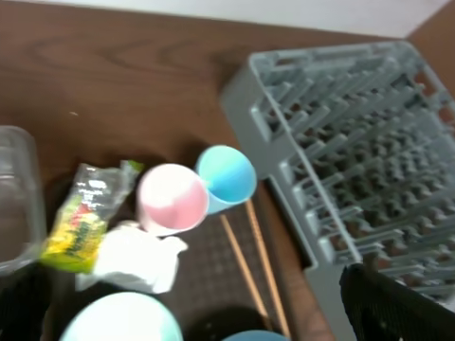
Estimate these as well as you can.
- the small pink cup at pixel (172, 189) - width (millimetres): 77
